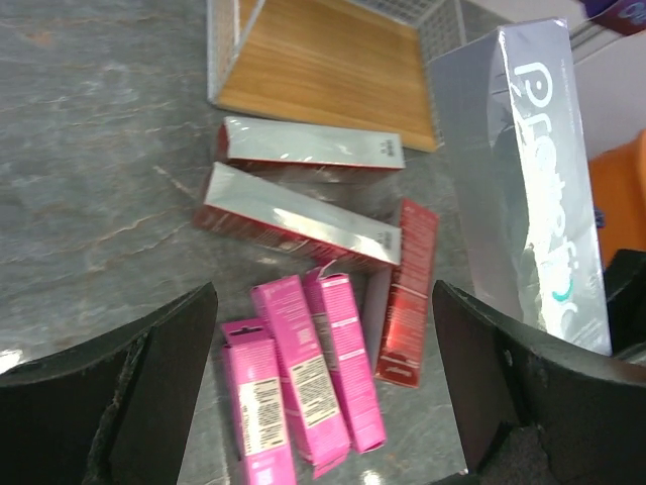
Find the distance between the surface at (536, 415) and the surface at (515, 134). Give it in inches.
~4 inches
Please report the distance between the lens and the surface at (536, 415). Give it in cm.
~8 centimetres
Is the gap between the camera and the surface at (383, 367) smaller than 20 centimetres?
No
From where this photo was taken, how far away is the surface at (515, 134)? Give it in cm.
~15 centimetres
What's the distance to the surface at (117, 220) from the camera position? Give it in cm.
~32 centimetres
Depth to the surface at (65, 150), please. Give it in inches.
~12 inches
